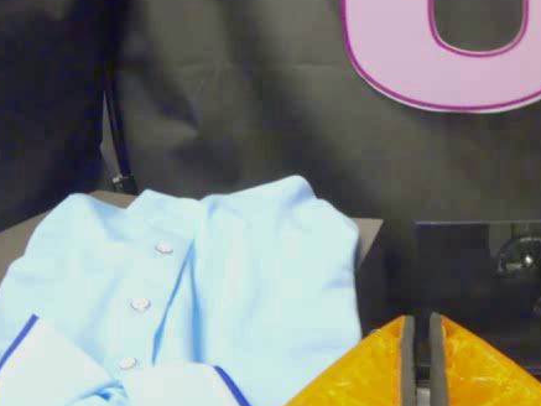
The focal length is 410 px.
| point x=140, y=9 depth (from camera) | 52.6 cm |
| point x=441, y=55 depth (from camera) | 38.4 cm |
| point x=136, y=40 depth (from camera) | 54.8 cm |
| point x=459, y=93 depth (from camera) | 39.3 cm |
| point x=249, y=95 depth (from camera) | 51.6 cm |
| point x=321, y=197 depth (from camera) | 53.3 cm |
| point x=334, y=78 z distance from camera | 45.8 cm |
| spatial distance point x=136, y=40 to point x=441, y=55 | 43.9 cm |
